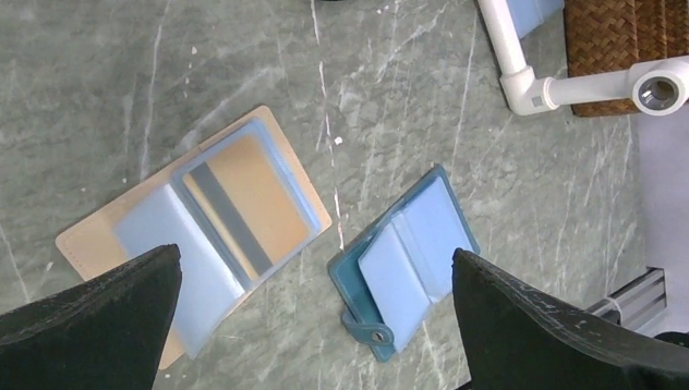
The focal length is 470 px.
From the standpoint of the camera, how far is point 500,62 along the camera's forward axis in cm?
49.7

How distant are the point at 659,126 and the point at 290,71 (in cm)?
68.5

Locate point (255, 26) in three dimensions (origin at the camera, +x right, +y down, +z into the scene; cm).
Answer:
(-6.3, -11.9, 33.3)

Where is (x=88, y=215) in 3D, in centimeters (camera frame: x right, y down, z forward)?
(-14.8, 1.2, 26.7)

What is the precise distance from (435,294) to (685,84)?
0.260 meters

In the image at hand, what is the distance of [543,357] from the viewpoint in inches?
3.34

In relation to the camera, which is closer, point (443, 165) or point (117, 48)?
point (117, 48)

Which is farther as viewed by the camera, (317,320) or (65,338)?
(317,320)

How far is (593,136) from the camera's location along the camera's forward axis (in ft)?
2.117

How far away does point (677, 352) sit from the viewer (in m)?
0.073

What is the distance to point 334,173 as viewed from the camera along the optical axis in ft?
1.231

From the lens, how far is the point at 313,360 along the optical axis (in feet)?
1.189

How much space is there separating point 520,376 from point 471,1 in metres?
0.463

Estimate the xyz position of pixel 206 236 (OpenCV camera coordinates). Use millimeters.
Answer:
(-88, 27, 297)

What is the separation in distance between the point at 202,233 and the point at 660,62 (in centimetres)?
38.9

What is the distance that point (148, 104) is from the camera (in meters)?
0.288

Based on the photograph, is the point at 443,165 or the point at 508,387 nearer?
the point at 508,387

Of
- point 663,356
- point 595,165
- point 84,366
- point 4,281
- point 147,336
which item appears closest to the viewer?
point 663,356

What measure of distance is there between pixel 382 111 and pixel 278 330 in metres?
0.200

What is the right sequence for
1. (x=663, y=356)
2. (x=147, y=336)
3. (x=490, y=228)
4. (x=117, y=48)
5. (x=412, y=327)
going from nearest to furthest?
(x=663, y=356) < (x=147, y=336) < (x=117, y=48) < (x=412, y=327) < (x=490, y=228)

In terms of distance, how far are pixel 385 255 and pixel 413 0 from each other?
23.3 cm

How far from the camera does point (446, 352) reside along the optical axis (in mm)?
457

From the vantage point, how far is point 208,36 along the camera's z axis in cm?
31.2
